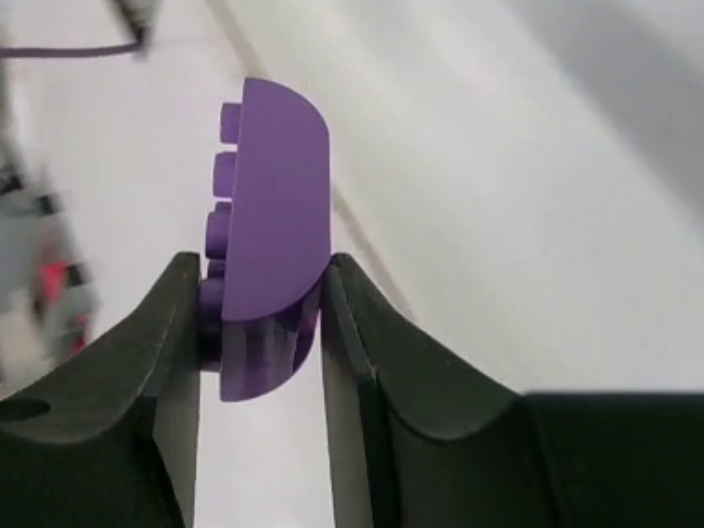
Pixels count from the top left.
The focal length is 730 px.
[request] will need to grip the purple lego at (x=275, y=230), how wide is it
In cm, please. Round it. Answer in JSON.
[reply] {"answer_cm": 2}
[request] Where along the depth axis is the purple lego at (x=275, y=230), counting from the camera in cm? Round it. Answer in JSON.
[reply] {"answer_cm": 13}
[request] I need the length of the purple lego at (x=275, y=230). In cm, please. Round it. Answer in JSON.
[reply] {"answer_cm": 6}
